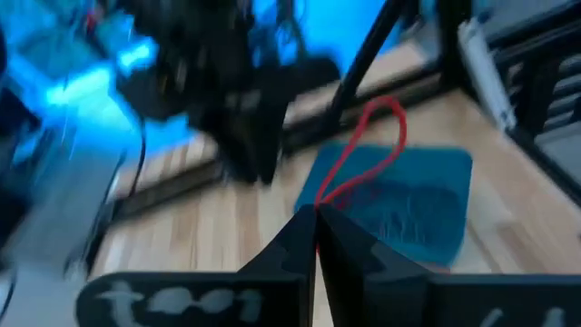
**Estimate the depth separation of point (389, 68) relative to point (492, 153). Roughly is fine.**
20 cm

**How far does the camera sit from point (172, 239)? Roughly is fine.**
51 cm

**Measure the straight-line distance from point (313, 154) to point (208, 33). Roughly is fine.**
32 cm

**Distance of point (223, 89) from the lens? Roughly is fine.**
22 cm

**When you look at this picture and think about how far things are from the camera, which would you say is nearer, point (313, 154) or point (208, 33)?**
Point (208, 33)

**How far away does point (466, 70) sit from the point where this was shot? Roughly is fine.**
44 cm

